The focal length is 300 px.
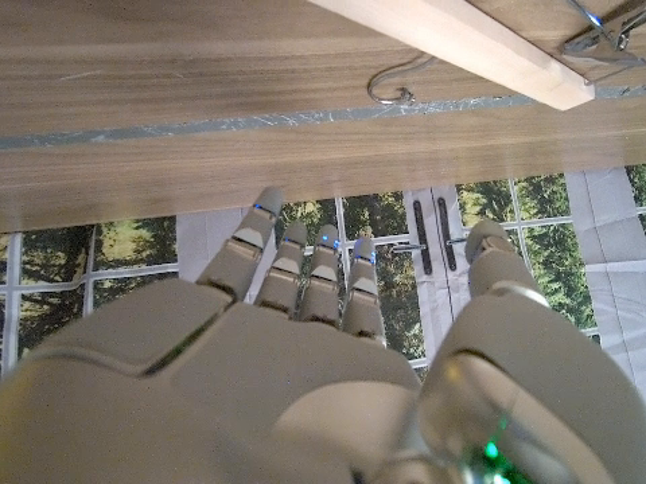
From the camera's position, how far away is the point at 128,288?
0.506 meters

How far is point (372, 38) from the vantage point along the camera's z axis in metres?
0.190

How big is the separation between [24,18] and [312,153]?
8.79 inches

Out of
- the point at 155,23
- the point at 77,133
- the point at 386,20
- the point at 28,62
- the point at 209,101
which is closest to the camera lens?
the point at 386,20

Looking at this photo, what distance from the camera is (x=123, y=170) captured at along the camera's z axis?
344mm

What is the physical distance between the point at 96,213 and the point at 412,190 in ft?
1.599

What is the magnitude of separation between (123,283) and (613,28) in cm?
62.5

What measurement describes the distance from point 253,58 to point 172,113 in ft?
0.295

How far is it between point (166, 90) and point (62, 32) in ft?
0.183

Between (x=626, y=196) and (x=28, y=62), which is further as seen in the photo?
(x=626, y=196)

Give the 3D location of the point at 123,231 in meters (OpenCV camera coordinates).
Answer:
(-0.313, -0.013, 0.525)

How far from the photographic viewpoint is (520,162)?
44.6 cm

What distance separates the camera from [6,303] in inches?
20.19

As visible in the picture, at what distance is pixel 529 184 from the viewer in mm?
533

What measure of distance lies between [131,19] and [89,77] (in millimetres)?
62

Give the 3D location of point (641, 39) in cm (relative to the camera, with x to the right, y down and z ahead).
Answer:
(24.1, -14.2, 20.2)

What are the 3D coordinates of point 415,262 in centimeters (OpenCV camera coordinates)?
(16.3, 3.4, 50.5)

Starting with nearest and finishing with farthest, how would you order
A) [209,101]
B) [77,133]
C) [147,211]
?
[209,101], [77,133], [147,211]

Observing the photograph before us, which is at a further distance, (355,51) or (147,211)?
(147,211)

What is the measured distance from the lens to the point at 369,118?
0.927ft

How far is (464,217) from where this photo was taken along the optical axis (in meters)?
0.519

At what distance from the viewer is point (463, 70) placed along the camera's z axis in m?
0.224

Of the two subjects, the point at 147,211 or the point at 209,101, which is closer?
the point at 209,101
